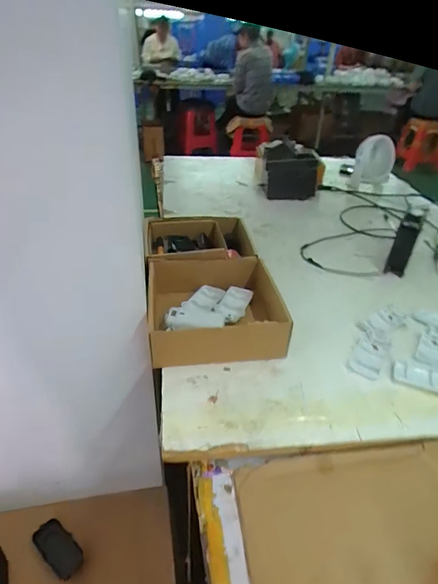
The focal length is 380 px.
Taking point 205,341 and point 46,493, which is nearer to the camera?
point 205,341

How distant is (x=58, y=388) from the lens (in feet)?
2.127

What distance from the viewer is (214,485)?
444mm

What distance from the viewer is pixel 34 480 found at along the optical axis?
73.8 centimetres

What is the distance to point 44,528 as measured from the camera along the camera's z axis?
729mm

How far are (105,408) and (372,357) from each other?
18.14 inches

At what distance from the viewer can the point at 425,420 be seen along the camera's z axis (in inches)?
19.42

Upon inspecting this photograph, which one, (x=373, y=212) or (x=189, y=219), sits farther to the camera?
(x=373, y=212)

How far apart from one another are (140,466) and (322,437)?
1.446 ft

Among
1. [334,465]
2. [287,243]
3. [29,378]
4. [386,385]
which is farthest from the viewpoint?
[287,243]

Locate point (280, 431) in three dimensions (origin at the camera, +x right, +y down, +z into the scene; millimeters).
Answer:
(78, 175, 483)

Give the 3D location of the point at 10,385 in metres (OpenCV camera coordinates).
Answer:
(-0.339, 0.151, 0.624)

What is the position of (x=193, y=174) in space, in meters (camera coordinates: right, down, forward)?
(-0.081, -0.383, 1.247)

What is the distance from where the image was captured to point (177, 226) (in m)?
0.797

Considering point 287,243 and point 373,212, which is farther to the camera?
point 373,212

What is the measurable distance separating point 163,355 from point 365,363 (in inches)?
11.80

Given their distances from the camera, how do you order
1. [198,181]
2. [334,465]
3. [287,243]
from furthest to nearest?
[198,181]
[287,243]
[334,465]

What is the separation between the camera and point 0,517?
29.95 inches

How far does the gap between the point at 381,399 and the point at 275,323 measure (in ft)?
0.570

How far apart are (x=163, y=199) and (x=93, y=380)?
2.151ft

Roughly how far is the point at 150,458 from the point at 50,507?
241 millimetres

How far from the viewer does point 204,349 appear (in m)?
0.551

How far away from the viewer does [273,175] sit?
43.08 inches
